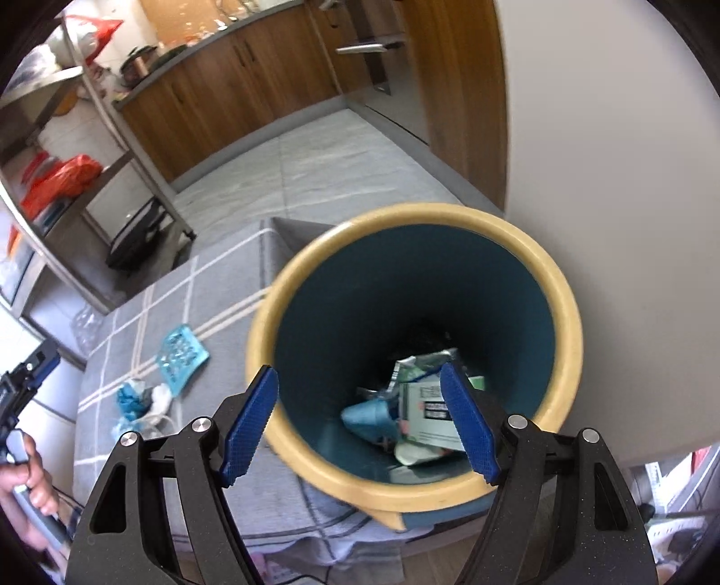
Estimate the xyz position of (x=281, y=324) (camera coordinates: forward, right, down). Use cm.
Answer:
(23.7, -6.9, 2.4)

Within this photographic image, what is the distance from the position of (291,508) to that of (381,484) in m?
0.083

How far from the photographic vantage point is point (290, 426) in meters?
0.175

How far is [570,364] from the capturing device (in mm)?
135

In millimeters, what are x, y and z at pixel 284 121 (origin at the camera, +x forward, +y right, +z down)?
(1317, -439, -1010)

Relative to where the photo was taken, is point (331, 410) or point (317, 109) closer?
point (331, 410)

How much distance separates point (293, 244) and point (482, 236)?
0.892ft

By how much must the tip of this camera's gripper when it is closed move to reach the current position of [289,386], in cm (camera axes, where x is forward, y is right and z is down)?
(8.8, -6.1, 3.8)

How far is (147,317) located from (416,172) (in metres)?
0.766

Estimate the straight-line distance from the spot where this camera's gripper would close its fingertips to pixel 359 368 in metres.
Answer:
0.232

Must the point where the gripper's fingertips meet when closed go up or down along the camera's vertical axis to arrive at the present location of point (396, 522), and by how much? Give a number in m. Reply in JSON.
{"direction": "down", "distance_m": 0.093}

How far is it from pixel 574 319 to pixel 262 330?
9.51 inches

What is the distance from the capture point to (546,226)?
200 millimetres

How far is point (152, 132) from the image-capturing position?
104.5 centimetres

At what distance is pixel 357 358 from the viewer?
345 mm

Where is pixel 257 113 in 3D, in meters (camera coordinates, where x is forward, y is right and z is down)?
(1.231, -0.580, -1.036)

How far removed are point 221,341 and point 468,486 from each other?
26.9 cm

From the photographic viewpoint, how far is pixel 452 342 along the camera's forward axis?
1.154 feet

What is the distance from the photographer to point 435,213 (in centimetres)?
24.6

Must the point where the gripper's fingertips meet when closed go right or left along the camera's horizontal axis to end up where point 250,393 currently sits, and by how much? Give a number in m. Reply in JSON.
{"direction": "left", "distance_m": 0.040}

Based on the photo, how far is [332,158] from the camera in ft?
3.143

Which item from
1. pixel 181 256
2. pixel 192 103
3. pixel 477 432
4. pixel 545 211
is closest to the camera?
pixel 477 432

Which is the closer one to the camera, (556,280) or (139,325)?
(556,280)

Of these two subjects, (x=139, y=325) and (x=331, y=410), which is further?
(x=139, y=325)

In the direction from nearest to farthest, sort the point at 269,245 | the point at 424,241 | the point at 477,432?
the point at 477,432, the point at 424,241, the point at 269,245

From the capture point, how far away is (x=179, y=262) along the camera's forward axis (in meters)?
0.858

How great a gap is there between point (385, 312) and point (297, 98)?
1498mm
